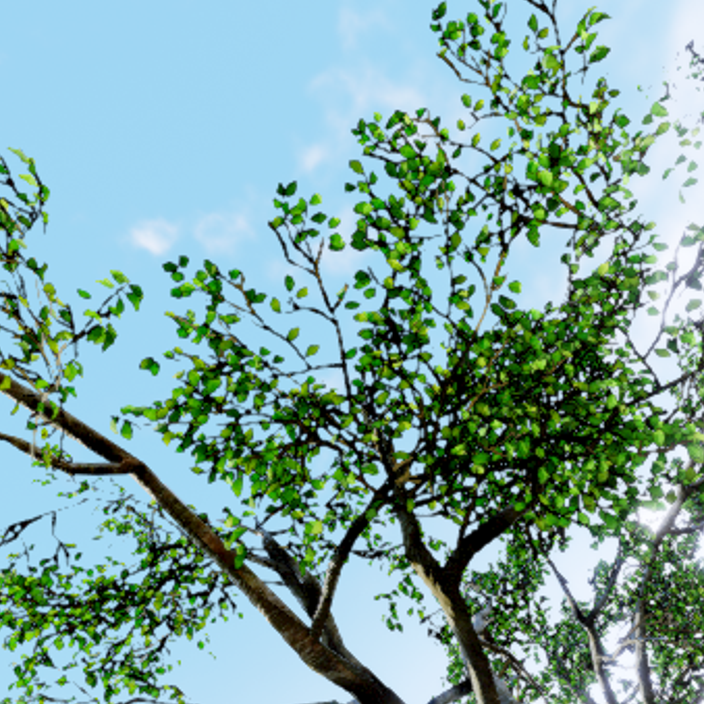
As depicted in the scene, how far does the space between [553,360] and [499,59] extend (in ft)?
9.39

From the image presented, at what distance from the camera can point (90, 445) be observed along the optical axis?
656 centimetres

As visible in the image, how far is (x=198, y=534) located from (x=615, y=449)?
13.4 feet

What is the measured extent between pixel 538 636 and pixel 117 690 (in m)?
9.46

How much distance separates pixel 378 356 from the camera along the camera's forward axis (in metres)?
5.68

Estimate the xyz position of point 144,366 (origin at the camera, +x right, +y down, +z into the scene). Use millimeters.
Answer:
(-1772, 134, 5832)

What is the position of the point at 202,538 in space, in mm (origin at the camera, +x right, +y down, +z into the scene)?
(-1486, 1887, 6710)

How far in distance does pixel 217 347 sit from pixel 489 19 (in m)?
3.70

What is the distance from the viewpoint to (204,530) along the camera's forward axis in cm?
673

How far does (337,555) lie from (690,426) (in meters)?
3.47

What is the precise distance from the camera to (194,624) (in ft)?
27.9

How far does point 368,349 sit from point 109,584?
13.9 ft

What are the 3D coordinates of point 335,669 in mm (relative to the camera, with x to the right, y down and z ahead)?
(-148, 3089, 6358)

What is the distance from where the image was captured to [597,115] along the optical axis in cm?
547

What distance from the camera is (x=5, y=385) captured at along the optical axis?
490cm

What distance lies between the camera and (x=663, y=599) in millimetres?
16243

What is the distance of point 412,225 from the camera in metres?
5.02

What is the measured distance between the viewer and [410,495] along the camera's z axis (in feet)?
20.1
